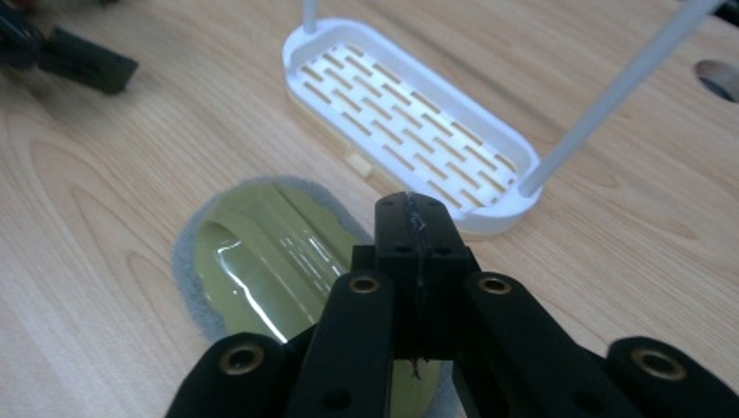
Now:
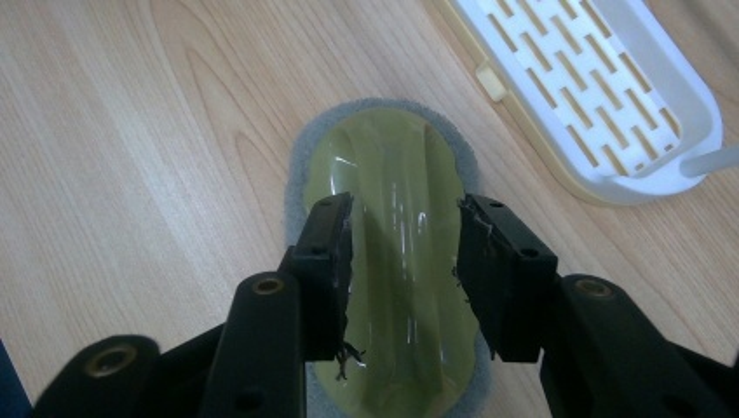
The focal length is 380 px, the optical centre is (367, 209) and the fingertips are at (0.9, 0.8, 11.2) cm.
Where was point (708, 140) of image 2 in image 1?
[531, 167]
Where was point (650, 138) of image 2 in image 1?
[495, 177]
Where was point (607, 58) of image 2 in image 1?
[443, 127]
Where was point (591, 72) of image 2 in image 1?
[434, 139]
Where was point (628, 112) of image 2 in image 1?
[471, 162]
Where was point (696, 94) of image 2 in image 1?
[511, 138]
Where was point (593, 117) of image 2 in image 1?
[446, 171]
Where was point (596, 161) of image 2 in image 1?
[459, 203]
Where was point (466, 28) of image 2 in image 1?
[326, 126]
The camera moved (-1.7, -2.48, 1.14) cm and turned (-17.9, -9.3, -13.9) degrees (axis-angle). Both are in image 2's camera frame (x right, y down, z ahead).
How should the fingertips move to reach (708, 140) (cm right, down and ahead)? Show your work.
In image 1: (531, 167)
Lens distortion: small
Without the rotation = (531, 167) rotated by (17.9, 9.3, 13.9) degrees = (649, 87)
Disparity in x = 649 - 708 = -59 px
Pixels from centre = 649 - 367 = 282 px
Depth = (focal length * move right - pixels from centre * move ahead) / disparity = (380 * (-1.7) - 282 * 1.14) / (-59) = (-646 - 321.48) / (-59) = -967.48 / (-59) = 16.4 cm
Right of the camera ~ 14.9 cm
Down from the camera ~ -3.1 cm
From the fingertips = (right, down, depth) - fingertips = (14.9, -3.1, 16.4) - (0.9, 0.8, 11.2) = (14.0, -3.9, 5.2) cm
If I closed now, would that point be between the fingertips? no
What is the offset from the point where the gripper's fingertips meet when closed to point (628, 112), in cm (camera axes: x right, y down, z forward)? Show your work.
In image 1: (471, 162)
Lens distortion: small
Without the rotation = (471, 162) rotated by (17.9, 9.3, 13.9) degrees = (579, 66)
Disparity in x = 579 - 628 = -49 px
Pixels from centre = 579 - 367 = 212 px
Depth = (focal length * move right - pixels from centre * move ahead) / disparity = (380 * (-1.7) - 212 * 1.14) / (-49) = (-646 - 241.68) / (-49) = -887.68 / (-49) = 18.1 cm
Right of the camera ~ 12.6 cm
Down from the camera ~ -4.7 cm
From the fingertips = (right, down, depth) - fingertips = (12.6, -4.7, 18.1) - (0.9, 0.8, 11.2) = (11.7, -5.5, 6.9) cm
If I closed now, would that point be between the fingertips? no
